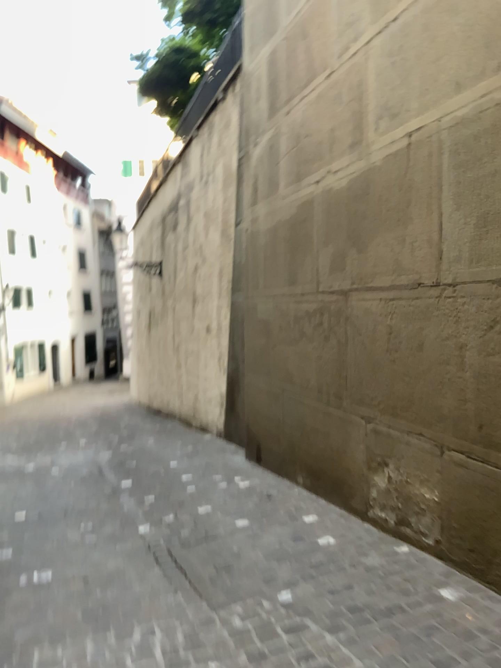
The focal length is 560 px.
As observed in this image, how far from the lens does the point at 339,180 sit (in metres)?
3.91

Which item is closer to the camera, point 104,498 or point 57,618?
point 57,618

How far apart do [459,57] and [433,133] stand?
37 cm

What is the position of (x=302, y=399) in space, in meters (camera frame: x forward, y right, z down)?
(4.77, 0.45, 0.62)

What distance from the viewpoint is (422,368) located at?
3129 millimetres

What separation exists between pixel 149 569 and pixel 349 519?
4.64 feet

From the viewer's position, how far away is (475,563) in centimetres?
280

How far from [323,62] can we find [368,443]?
9.10ft

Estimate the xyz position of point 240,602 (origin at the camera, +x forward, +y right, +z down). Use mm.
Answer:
(2787, -47, 1377)

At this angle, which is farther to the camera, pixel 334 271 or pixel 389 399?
pixel 334 271

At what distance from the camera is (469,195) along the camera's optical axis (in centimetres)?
269

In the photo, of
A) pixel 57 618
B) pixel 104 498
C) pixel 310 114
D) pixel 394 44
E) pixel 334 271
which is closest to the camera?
pixel 57 618

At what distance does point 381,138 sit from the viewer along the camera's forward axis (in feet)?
11.1

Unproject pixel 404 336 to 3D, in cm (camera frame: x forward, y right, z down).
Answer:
(328, 91, 6)

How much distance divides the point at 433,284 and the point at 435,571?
1494mm

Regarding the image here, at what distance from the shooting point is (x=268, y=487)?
15.9 feet

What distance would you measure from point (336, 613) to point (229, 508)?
6.06 ft

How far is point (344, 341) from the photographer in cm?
397

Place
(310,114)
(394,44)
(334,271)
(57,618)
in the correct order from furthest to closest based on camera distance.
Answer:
1. (310,114)
2. (334,271)
3. (394,44)
4. (57,618)

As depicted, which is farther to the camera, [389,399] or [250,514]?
[250,514]

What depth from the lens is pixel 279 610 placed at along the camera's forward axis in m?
2.67

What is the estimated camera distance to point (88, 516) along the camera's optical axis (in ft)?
14.6

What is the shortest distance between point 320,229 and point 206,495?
2.42 meters
